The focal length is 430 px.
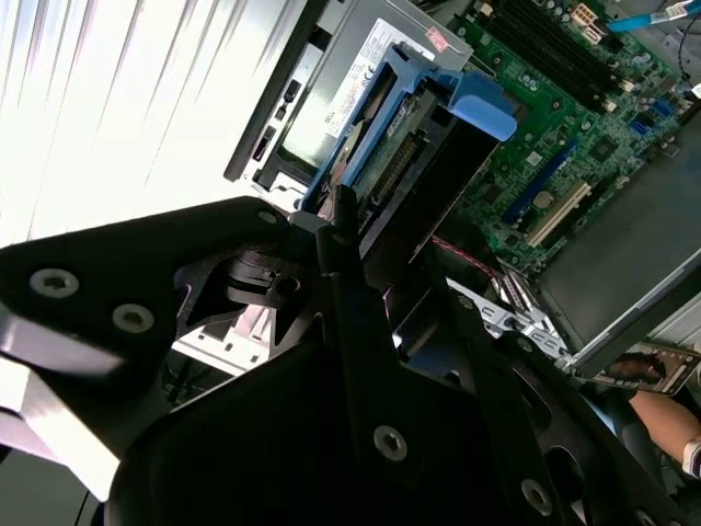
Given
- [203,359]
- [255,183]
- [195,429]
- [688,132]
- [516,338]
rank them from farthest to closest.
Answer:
[203,359], [688,132], [255,183], [516,338], [195,429]

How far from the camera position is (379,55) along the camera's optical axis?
270mm

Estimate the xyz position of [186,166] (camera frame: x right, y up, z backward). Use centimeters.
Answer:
(-17.9, 10.5, -47.6)

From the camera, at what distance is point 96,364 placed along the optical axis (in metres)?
0.06

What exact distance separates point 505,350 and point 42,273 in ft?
0.35

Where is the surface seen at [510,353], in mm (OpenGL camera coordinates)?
(44, -25, -118)

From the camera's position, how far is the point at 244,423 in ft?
0.22

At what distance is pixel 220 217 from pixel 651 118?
0.47 m

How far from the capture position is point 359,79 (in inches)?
10.95

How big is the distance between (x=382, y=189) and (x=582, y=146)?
38.0 centimetres

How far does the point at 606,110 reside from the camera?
0.40 meters

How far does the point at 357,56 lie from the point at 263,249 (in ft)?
0.69

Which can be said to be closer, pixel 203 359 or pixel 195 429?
pixel 195 429

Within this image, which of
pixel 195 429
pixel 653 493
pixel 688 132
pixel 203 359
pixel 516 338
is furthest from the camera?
pixel 203 359

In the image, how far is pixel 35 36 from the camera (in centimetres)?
41.3

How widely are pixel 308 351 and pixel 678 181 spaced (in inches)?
17.95

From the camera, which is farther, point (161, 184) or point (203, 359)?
point (203, 359)

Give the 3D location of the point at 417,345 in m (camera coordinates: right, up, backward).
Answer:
(0.019, -0.024, -0.123)

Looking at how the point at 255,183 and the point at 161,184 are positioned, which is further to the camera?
the point at 161,184

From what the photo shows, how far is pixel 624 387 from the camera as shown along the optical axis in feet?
1.98

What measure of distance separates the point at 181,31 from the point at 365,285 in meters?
0.41

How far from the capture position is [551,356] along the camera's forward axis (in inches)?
14.73

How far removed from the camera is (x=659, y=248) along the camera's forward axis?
38.7cm
